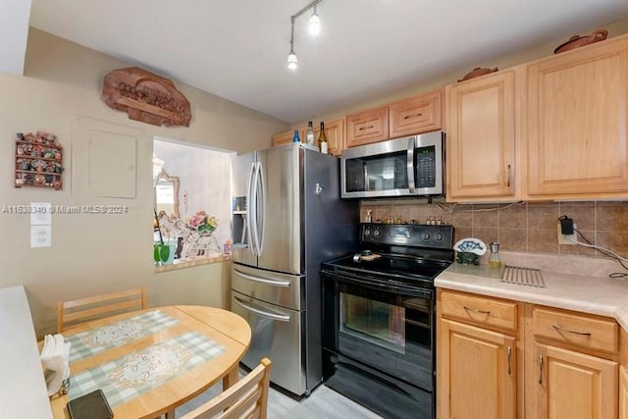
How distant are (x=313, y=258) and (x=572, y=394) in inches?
58.8

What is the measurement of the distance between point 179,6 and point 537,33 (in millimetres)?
2077

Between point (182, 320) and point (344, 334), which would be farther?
point (344, 334)

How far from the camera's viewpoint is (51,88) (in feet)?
5.36

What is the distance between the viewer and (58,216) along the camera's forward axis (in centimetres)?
165

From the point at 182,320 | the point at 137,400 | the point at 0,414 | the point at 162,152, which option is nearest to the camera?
the point at 0,414

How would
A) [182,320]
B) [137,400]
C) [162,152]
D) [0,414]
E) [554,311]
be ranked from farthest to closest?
[162,152]
[182,320]
[554,311]
[137,400]
[0,414]

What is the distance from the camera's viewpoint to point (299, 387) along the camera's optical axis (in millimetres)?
1937

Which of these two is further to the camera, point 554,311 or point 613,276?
point 613,276

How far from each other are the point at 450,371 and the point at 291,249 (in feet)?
3.97

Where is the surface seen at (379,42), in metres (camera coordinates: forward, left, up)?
(1.73, -0.42, 1.07)

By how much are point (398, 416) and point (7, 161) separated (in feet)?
9.02

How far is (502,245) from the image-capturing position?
6.24 ft

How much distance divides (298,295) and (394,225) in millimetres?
1012

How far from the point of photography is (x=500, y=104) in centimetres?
163

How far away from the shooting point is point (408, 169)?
1889mm

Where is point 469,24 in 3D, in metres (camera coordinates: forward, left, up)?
(1.55, -0.90, 1.07)

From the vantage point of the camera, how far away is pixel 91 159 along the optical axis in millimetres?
1771

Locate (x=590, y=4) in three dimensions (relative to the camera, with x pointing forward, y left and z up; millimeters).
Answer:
(1409, -1446, 1073)

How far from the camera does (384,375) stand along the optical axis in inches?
69.3

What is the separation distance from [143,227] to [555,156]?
106 inches

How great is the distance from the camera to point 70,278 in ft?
5.53

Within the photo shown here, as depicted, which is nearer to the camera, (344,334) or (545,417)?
(545,417)
